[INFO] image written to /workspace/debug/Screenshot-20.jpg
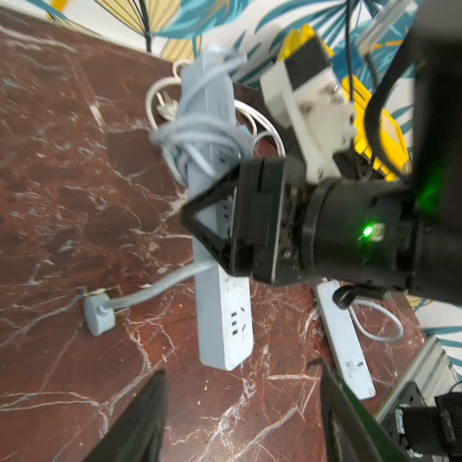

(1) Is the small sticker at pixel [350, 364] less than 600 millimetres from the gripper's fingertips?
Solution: yes
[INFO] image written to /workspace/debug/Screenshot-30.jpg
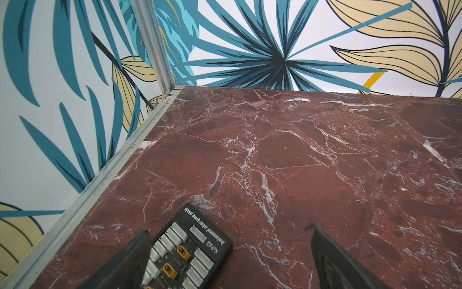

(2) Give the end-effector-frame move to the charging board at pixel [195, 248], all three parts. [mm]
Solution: left by 34, down by 66 and forward by 35
